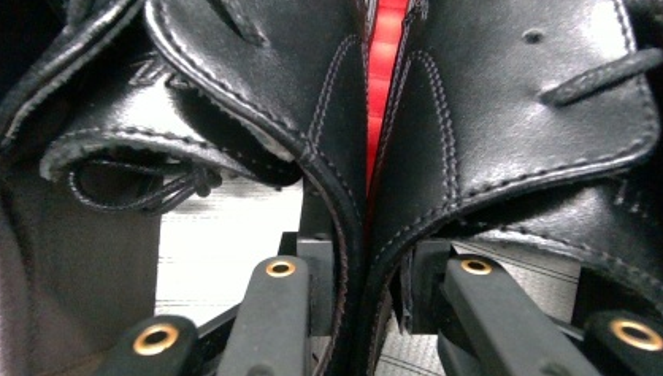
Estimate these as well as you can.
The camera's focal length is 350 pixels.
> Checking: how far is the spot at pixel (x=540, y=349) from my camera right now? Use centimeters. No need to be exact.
5
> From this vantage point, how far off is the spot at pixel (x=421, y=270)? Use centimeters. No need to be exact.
8
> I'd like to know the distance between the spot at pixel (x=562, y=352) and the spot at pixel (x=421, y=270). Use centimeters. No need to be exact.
3
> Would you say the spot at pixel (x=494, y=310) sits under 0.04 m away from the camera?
no
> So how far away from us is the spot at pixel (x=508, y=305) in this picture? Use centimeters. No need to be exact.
6
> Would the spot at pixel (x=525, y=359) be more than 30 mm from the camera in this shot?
yes
